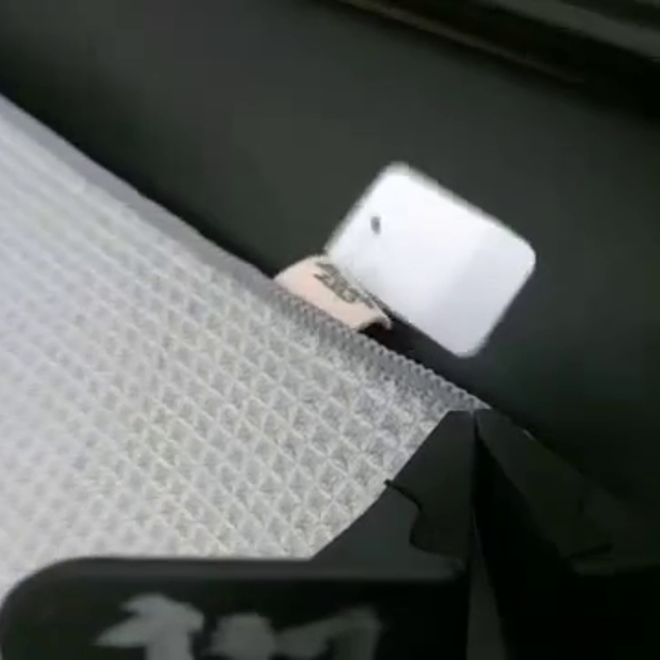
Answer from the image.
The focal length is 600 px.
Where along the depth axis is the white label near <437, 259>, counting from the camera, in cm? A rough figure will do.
17 cm.

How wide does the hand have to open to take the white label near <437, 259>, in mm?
38 mm.

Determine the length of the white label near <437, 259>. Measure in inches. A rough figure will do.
2 in.

